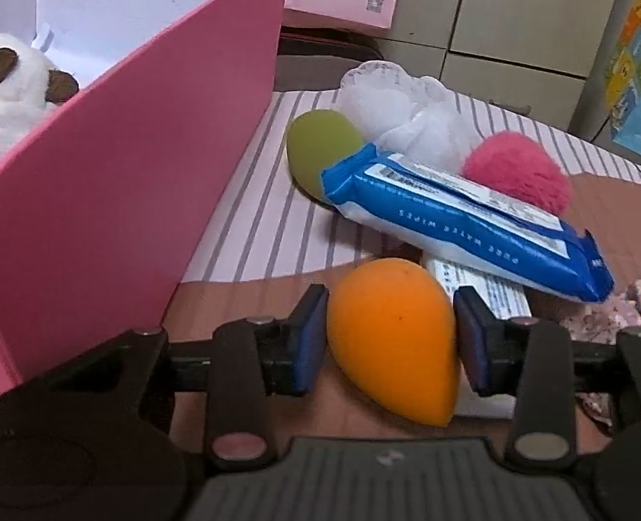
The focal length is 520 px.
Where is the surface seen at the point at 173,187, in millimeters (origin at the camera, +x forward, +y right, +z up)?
(174, -51, 24)

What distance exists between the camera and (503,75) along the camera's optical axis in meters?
1.013

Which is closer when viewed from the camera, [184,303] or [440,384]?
[440,384]

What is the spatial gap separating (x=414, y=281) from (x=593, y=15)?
1.075 meters

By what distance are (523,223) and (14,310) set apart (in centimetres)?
19.2

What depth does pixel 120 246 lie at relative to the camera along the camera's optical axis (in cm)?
13.7

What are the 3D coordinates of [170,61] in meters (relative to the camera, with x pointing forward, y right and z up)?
(0.138, -0.045, 0.056)

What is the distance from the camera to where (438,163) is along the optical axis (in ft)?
0.898

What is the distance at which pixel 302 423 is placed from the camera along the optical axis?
171 millimetres

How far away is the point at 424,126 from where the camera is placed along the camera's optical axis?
0.273m

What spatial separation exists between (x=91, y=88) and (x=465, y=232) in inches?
5.82

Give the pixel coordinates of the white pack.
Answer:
[493, 300]

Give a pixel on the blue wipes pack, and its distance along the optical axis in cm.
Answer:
(470, 226), 19.7 cm

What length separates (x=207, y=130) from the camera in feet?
0.657

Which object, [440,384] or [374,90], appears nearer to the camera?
[440,384]

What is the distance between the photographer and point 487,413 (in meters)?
0.176

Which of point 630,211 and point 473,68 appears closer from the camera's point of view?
point 630,211

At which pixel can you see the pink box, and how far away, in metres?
[104,180], 0.117 metres

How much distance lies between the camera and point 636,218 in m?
0.303

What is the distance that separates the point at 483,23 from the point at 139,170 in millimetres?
992
